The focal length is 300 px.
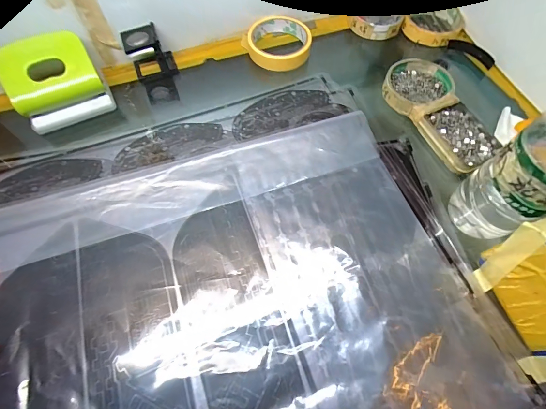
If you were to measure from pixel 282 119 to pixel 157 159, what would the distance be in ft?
0.526

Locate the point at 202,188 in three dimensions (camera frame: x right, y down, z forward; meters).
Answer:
(-0.078, -0.017, 0.332)

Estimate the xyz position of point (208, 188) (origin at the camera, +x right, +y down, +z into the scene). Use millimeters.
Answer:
(-70, -18, 332)

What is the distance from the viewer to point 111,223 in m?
0.318

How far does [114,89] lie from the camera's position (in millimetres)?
438

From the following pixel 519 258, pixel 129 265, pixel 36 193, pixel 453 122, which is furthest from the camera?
pixel 453 122

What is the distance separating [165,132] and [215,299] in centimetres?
21.3

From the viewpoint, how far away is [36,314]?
277 millimetres

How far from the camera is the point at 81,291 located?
282mm

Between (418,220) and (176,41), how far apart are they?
0.396m

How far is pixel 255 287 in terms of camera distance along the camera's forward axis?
0.934 feet

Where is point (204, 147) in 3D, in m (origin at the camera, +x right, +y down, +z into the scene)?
(-0.081, -0.068, 0.361)

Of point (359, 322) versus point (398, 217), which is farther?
point (398, 217)

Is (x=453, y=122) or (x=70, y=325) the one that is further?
(x=453, y=122)

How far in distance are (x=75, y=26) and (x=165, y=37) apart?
0.107 m

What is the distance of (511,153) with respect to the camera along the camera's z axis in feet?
0.779

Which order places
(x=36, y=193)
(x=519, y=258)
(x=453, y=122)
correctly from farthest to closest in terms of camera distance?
(x=453, y=122) → (x=36, y=193) → (x=519, y=258)

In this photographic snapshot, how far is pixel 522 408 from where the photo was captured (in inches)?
9.61

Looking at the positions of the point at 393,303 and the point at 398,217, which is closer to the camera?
the point at 393,303

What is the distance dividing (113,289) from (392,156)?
0.328 m

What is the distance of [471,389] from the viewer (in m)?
0.249

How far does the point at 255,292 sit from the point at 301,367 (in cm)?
7.4

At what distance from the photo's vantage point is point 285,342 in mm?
265
